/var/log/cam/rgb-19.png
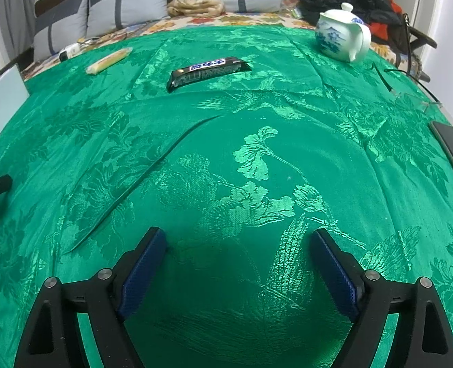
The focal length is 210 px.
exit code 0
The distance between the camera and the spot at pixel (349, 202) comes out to five inches.
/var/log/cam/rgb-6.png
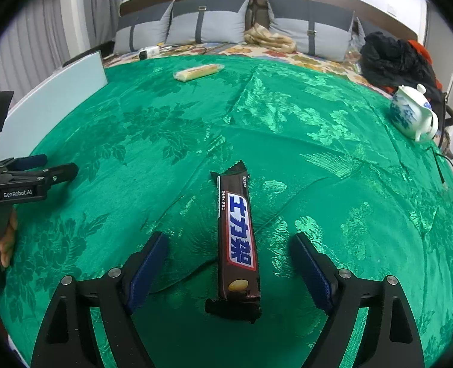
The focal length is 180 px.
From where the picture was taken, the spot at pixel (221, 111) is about nine inches away.
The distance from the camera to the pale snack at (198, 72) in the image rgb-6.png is twelve inches.
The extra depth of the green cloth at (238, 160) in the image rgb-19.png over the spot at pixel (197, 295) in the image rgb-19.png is two inches.
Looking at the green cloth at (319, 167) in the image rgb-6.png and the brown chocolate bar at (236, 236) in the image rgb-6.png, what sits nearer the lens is the brown chocolate bar.
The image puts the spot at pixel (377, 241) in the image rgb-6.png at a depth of four inches.
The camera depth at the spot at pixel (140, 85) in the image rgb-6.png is twelve inches.
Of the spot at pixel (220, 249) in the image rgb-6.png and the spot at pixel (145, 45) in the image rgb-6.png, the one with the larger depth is the spot at pixel (145, 45) in the image rgb-6.png.
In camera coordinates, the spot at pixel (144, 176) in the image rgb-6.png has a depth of six inches.
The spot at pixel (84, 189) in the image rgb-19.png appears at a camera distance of six inches.
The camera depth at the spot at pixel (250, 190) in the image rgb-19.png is five inches.
